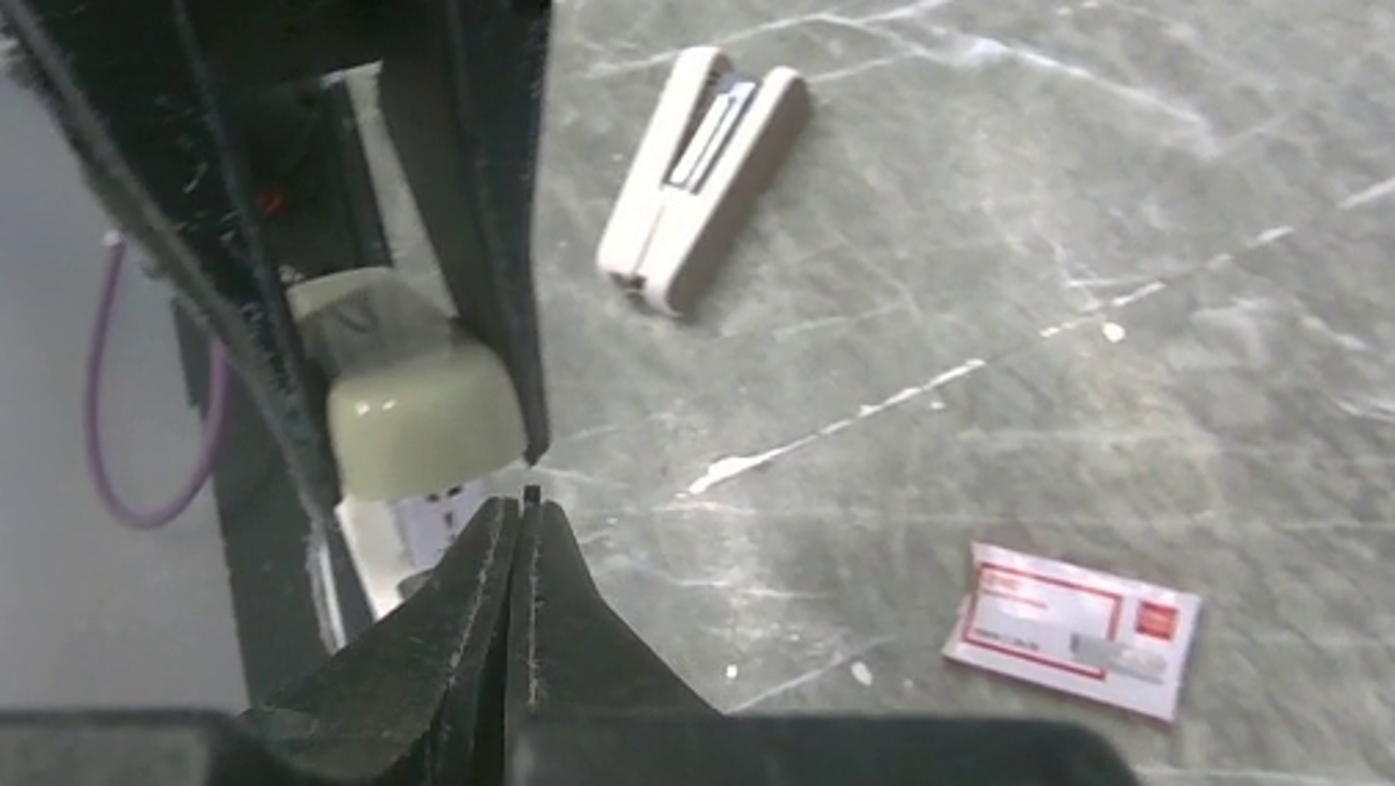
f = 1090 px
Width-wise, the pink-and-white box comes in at 3.9 centimetres.
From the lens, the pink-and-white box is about 33.3 centimetres away.
